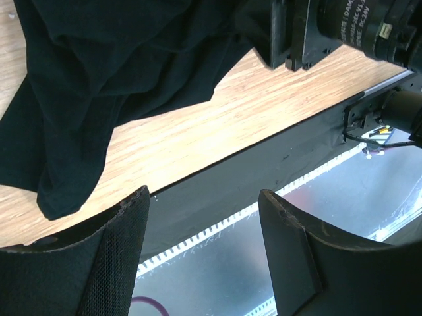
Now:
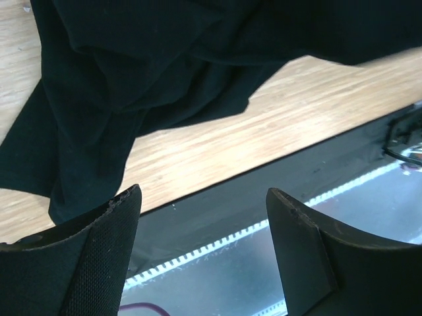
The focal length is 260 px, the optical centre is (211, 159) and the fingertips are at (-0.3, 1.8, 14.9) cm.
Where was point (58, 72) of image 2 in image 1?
[41, 66]
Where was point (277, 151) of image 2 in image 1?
[247, 139]
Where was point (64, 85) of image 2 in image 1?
[48, 78]
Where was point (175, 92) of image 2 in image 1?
[146, 81]
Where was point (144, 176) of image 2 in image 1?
[125, 168]
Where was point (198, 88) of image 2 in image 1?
[166, 78]
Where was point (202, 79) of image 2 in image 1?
[169, 70]
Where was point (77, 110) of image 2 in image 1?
[61, 99]
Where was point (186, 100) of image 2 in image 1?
[156, 90]
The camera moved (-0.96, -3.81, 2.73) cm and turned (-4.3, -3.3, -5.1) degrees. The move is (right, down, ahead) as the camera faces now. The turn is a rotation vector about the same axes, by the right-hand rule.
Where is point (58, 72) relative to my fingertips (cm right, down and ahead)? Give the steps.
In image 1: (41, 66)
Lens distortion: small
With the camera's turn undone = (41, 66) rotated by (4.3, 3.3, 5.1) degrees = (66, 33)
Shift in y = 33 - 72 = -39 px
Pixels from centre = 33 - 159 = -126 px
Depth = (focal length * move down - pixels from centre * move ahead) / shift = (260 * (-3.81) - (-126) * 2.73) / (-39) = (-990.6 - (-343.98)) / (-39) = -646.62 / (-39) = 16.6 cm
Right of the camera: about -9.9 cm
Down from the camera: about -5.7 cm
Offset = (right, down, depth) - fingertips = (-9.9, -5.7, 16.6) - (-0.3, 1.8, 14.9) = (-9.6, -7.5, 1.7) cm
Between the fingers? no
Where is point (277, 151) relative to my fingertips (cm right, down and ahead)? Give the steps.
In image 1: (247, 139)
Lens distortion: small
With the camera's turn undone = (247, 139) rotated by (4.3, 3.3, 5.1) degrees = (265, 123)
Shift in y = 123 - 151 = -28 px
Pixels from centre = 123 - 159 = -36 px
Depth = (focal length * move down - pixels from centre * move ahead) / shift = (260 * (-3.81) - (-36) * 2.73) / (-28) = (-990.6 - (-98.28)) / (-28) = -892.32 / (-28) = 31.9 cm
Right of the camera = (x - centre x) * depth / focal length = (277 - 211) * 31.9 / 260 = 8.1 cm
Down from the camera = (y - centre y) * depth / focal length = (151 - 159) * 31.9 / 260 = -1.0 cm
Offset = (right, down, depth) - fingertips = (8.1, -1.0, 31.9) - (-0.3, 1.8, 14.9) = (8.4, -2.8, 17.0) cm
Between the fingers? no
